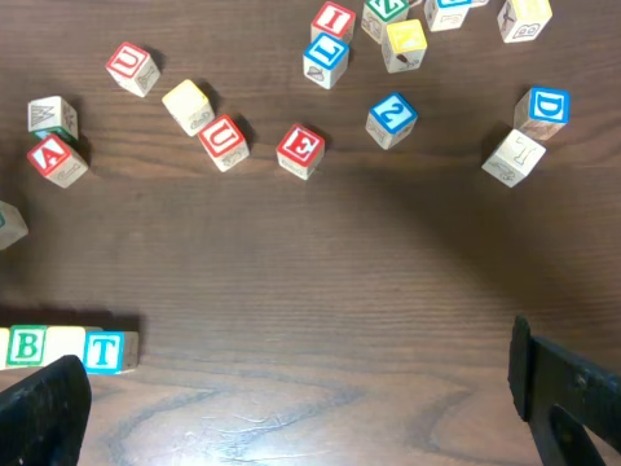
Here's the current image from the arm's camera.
Prompt: To aim the TCP right at the yellow-topped cube near (403, 47), is that up or down in the image?
Response: up

Prompt: For the fingertips to meet the shell-sided cube near (132, 69), what sideways, vertical and forward/back shift is required, in centimeters?
Response: left 14.2, up 4.8 and forward 32.1

Prompt: gripper pushed 50 cm where it points... still short of the yellow-topped cube near (403, 47)?
Response: no

Prompt: How far across, left or right, is the yellow-topped cube near (403, 47) from the jaws, in centimeters?
Response: right 9.5

